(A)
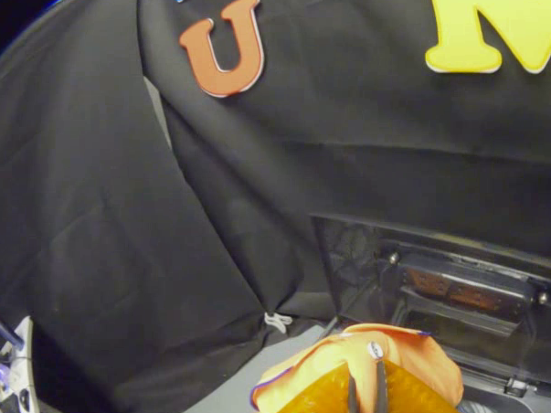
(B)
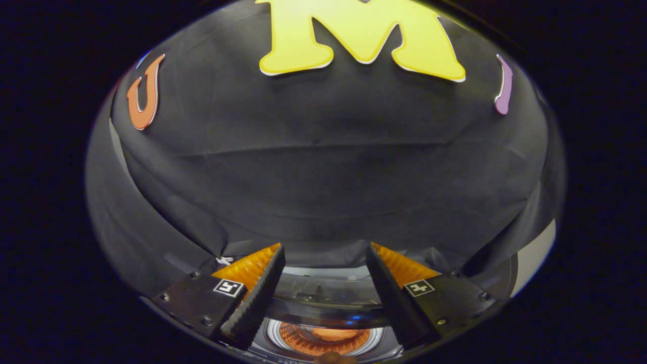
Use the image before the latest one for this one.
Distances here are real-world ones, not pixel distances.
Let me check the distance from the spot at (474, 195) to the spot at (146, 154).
about 94.1 centimetres
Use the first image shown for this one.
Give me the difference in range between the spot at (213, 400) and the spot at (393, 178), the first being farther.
about 43.9 centimetres
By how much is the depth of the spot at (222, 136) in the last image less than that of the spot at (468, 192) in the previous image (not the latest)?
17.3 centimetres
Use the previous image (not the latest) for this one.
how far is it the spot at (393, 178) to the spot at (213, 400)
about 126.6 centimetres
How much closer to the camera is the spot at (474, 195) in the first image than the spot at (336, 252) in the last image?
41.5 centimetres
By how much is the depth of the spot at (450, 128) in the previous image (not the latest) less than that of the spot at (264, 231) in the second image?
28.9 centimetres
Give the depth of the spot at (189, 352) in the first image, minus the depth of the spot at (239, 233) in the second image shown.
33.8 centimetres
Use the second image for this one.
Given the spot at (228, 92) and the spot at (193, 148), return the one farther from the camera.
the spot at (193, 148)
